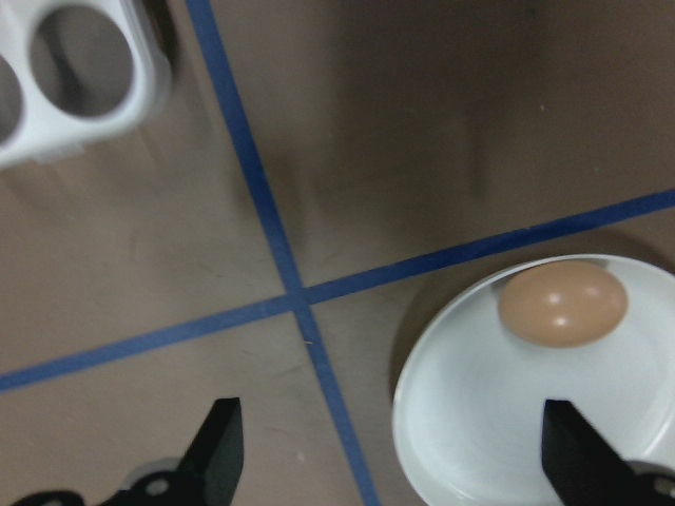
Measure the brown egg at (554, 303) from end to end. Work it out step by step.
Actual size: about 5.9 cm
Edge pixels: (499, 303), (627, 303)
Size in pixels = 627 - 499 = 128 px
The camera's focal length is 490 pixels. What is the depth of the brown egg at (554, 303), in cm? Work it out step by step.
Depth = focal length * actual size / size in pixels = 490 * 5.9 / 128 = 22.6 cm
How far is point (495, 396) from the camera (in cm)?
27.8
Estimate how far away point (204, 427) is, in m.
0.12
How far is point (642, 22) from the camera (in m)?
0.22
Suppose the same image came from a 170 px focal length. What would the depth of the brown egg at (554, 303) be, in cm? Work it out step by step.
Depth = focal length * actual size / size in pixels = 170 * 5.9 / 128 = 7.8 cm
